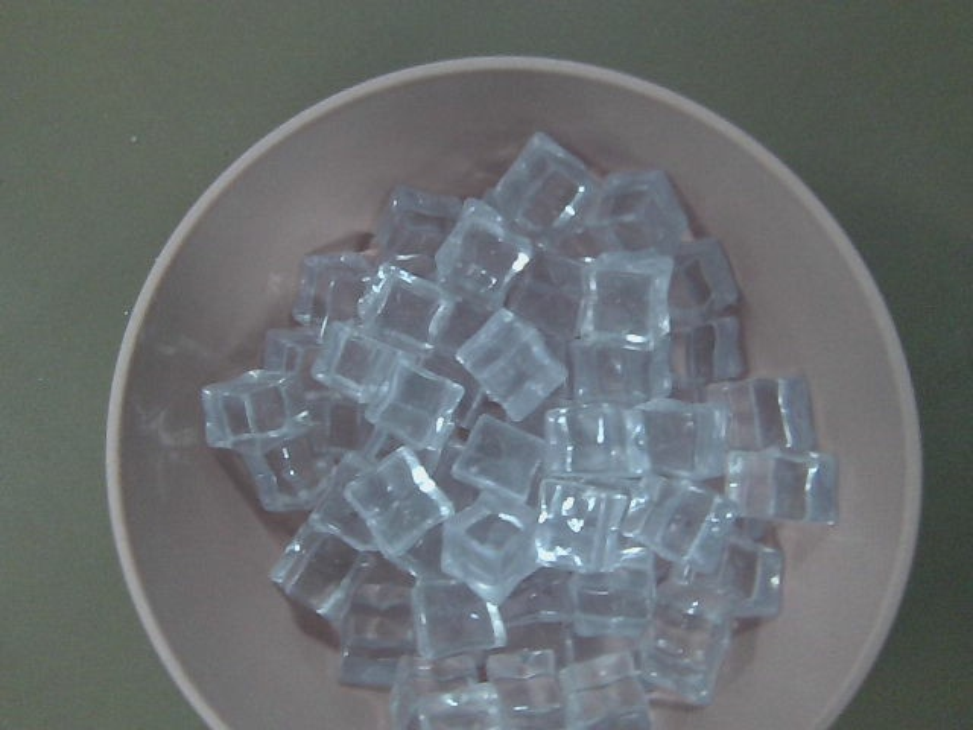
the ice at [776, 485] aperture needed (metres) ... 0.02
